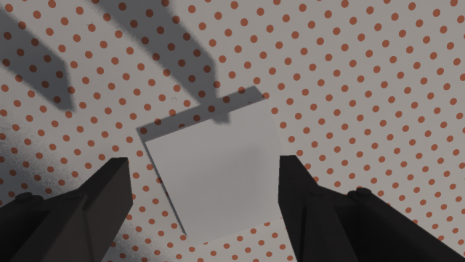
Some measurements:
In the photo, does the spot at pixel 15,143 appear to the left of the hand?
yes

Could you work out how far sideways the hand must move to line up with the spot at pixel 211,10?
0.1 in to the right

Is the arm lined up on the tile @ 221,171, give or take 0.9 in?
yes

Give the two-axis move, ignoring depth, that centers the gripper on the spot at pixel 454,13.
4.9 in to the right / 2.9 in up

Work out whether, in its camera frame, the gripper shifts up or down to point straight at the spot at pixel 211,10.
up

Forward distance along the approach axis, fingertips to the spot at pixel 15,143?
1.4 in

